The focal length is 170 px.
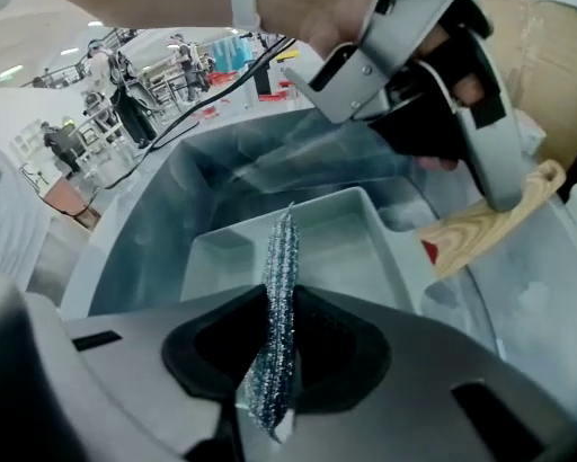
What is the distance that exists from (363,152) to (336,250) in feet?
0.510

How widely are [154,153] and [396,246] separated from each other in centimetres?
27.2

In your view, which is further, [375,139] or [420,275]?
[375,139]

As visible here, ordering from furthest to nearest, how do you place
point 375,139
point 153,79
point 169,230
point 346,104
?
1. point 153,79
2. point 375,139
3. point 169,230
4. point 346,104

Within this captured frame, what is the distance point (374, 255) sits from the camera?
5.76 inches

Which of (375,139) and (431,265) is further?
(375,139)

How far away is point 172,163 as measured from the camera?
0.159m

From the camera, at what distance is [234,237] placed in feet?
0.646

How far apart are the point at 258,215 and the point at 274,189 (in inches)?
2.02

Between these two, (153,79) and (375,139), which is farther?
(153,79)

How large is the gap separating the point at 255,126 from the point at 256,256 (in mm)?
154

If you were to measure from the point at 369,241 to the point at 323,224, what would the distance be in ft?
0.172

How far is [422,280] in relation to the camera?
95 mm

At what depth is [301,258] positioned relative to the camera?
0.180 meters

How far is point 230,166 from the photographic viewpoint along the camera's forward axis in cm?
21.7

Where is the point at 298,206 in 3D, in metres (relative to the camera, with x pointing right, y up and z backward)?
(0.010, 0.024, -0.168)

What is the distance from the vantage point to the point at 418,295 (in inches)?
3.68

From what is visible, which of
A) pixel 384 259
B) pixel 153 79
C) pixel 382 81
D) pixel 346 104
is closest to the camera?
pixel 382 81

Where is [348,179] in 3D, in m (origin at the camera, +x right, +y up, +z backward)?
(0.100, 0.083, -0.262)

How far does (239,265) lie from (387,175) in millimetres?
274

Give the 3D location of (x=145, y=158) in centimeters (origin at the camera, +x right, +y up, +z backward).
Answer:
(-18.1, 8.5, -16.2)

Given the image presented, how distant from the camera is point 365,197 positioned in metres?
0.142

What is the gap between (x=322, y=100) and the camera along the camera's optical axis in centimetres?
9.4
